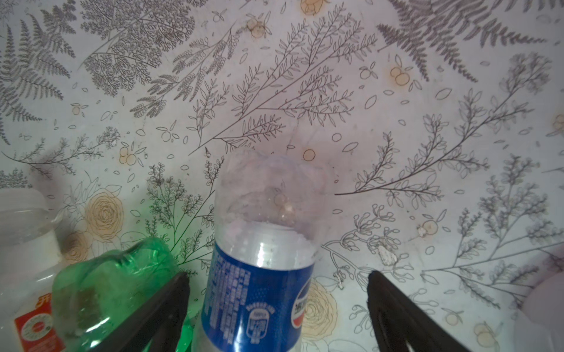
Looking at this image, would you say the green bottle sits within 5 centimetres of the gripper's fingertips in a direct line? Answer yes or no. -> No
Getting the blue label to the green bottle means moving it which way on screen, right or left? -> left
